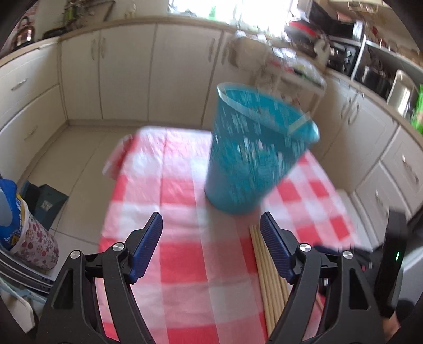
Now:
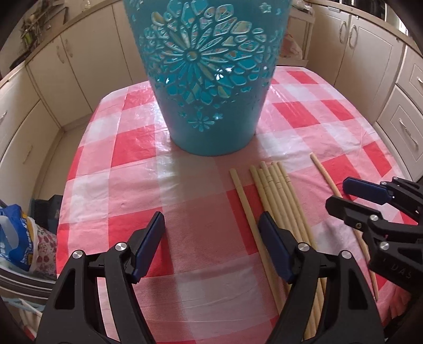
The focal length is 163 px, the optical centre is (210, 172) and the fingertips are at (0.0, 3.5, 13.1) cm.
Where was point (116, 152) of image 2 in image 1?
[162, 192]
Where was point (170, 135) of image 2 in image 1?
[205, 191]
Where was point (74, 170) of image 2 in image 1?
[120, 194]
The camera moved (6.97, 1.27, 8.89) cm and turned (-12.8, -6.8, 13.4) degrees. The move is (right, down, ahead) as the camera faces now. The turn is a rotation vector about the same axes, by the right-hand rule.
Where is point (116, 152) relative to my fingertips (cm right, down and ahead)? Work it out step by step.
In image 1: (162, 192)
Lens distortion: too large to triangulate
Estimated depth ≈ 16.9 cm
Right of the camera ≈ -11.1 cm
Down from the camera ≈ -2.4 cm
From the fingertips = (right, down, depth) - fingertips = (-11.1, -2.4, 16.9) - (0.0, 3.5, 13.1) = (-11.1, -5.9, 3.8) cm
Would the fingertips close on that exact spot? no
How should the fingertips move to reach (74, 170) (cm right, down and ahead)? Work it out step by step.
In image 1: (120, 194)
Lens distortion: too large to triangulate
Estimated depth ≈ 15.5 cm
Right of the camera ≈ -17.5 cm
Down from the camera ≈ -0.2 cm
From the fingertips = (right, down, depth) - fingertips = (-17.5, -0.2, 15.5) - (0.0, 3.5, 13.1) = (-17.5, -3.7, 2.4) cm
Would the fingertips close on that exact spot? no
